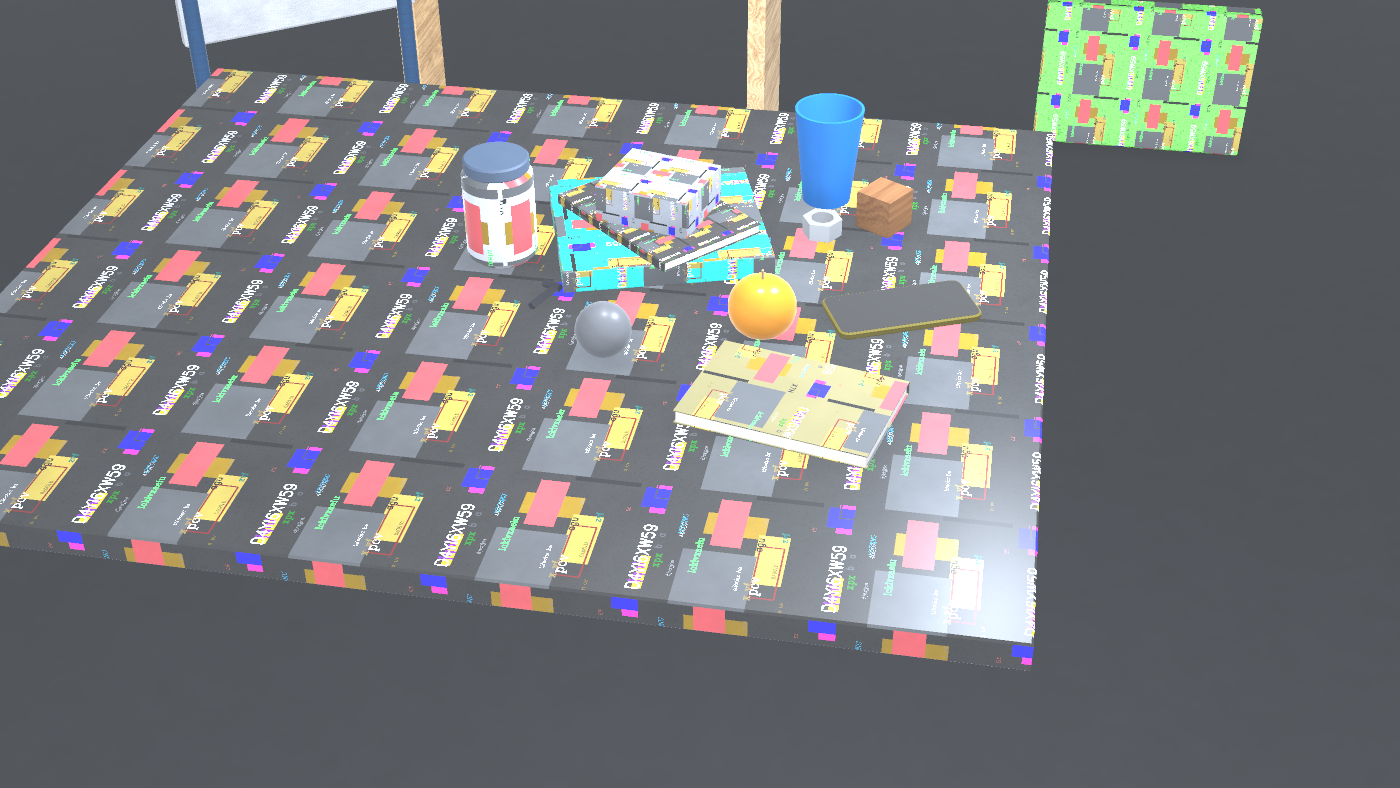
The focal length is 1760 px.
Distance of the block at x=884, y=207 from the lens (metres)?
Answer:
1.93
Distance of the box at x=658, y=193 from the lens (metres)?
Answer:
1.87
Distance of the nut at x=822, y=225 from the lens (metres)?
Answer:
1.93
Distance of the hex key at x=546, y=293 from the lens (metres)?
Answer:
1.84
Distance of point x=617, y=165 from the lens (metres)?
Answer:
1.92
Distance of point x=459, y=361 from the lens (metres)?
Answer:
1.75
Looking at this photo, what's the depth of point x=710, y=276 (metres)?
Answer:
1.87
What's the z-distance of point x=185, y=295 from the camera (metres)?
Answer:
1.86
